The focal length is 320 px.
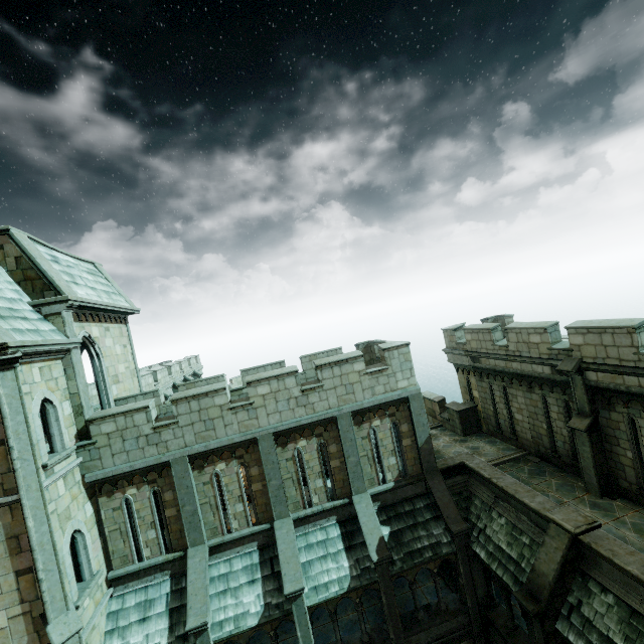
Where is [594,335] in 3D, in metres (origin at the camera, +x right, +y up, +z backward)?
(8.88, -0.44, -10.50)

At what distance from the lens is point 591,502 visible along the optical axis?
36.1 ft

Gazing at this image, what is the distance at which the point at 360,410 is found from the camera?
13312mm

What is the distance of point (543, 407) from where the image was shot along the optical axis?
13.4 metres

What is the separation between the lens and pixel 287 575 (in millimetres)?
11336

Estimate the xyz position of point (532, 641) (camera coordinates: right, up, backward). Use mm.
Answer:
(6797, -10302, -10383)

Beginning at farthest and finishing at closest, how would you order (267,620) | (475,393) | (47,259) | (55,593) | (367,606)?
1. (475,393)
2. (367,606)
3. (47,259)
4. (267,620)
5. (55,593)

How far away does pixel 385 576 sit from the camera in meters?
11.8

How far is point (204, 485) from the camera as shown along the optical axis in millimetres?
12242

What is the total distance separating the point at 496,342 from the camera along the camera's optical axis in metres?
15.2

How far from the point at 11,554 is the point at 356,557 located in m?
10.7

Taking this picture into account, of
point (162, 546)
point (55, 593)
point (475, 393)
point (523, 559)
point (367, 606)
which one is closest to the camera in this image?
point (55, 593)

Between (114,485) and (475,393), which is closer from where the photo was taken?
(114,485)

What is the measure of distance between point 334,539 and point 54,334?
1271 cm

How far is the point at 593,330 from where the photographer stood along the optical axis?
413 inches

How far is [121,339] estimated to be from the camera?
1681 centimetres

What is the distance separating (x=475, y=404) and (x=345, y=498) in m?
9.43

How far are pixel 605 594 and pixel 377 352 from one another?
10699mm

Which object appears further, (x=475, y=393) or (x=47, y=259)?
(x=475, y=393)

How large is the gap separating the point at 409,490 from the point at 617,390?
8.28m

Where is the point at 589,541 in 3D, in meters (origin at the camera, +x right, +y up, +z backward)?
(7.20, -5.93, -8.68)

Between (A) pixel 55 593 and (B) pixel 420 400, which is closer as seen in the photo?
(A) pixel 55 593

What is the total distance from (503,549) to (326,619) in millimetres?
8589
